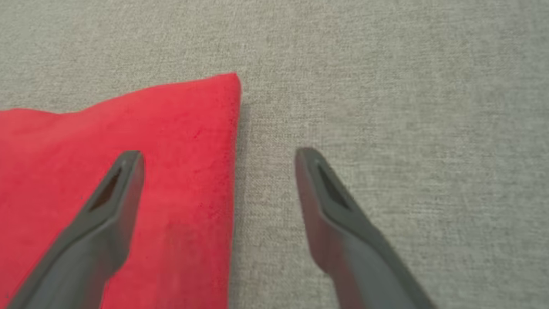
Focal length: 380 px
| camera depth of pixel [510, 203] (meters) | 0.138 |
| pixel [289, 300] camera depth (meters) | 0.128 |
| front-most of the folded garment at pixel [20, 225], pixel [338, 252] | pixel [338, 252] |
| distance from camera to pixel [41, 88] (meters) | 0.204 |
| estimated 3D distance, the folded garment at pixel [20, 225] to pixel [41, 88] (meters) | 0.103 |
